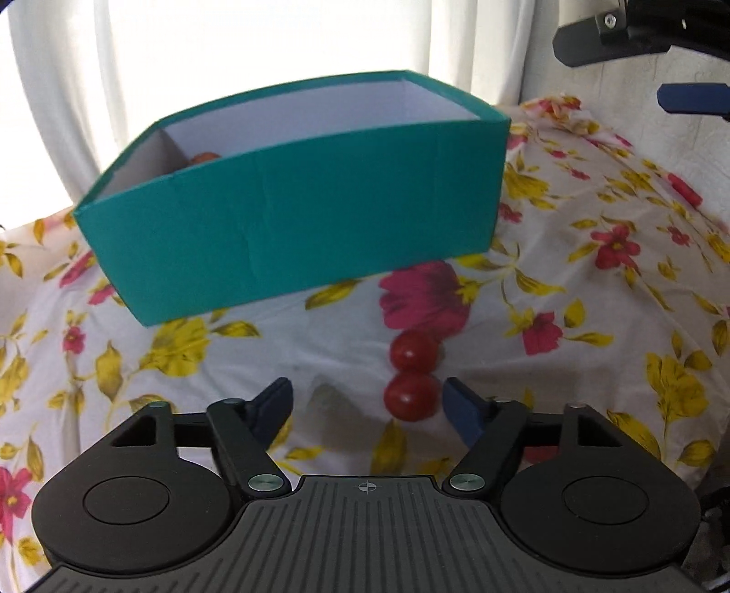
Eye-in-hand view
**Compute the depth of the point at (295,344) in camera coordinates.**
The camera is 210 mm from the point at (295,344).

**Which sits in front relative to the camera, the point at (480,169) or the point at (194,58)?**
Pretty sure it's the point at (480,169).

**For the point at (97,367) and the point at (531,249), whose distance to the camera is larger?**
The point at (531,249), by depth.

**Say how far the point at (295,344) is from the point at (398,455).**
Just about 94 mm.

